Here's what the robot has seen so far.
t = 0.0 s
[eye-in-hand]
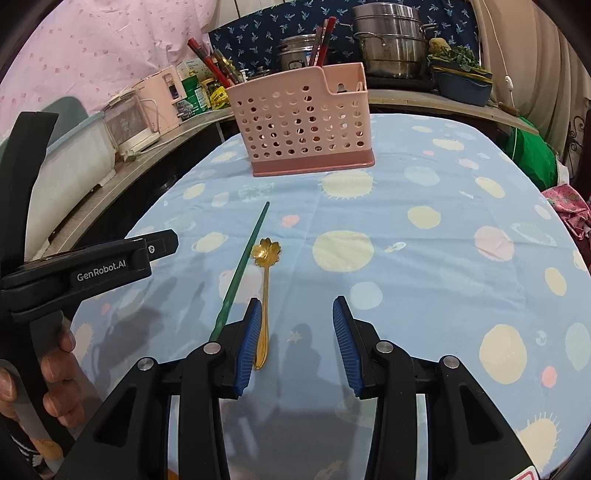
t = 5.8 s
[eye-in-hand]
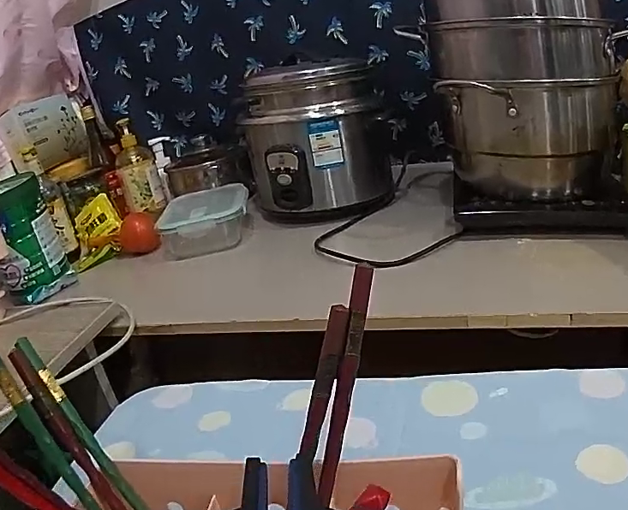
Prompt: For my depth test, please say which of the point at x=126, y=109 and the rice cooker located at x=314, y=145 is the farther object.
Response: The point at x=126, y=109

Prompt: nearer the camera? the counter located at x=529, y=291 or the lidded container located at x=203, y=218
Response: The counter

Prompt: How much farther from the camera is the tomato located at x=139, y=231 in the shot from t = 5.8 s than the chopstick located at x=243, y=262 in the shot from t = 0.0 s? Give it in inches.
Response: 27.1 inches

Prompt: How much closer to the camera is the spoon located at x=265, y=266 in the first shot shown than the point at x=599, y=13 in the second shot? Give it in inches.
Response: 15.5 inches

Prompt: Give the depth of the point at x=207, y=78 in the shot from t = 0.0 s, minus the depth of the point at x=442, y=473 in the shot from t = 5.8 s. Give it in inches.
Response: 28.2 inches

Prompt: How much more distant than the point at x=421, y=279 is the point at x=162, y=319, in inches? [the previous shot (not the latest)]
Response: 1.0 inches

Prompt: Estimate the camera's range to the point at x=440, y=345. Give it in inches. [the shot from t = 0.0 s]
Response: 4.7 inches

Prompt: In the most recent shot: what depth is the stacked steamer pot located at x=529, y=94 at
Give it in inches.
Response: 24.8 inches

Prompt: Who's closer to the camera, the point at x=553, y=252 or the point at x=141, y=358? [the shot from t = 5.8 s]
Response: The point at x=553, y=252

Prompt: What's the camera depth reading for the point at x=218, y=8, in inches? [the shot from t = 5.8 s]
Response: 41.0 inches

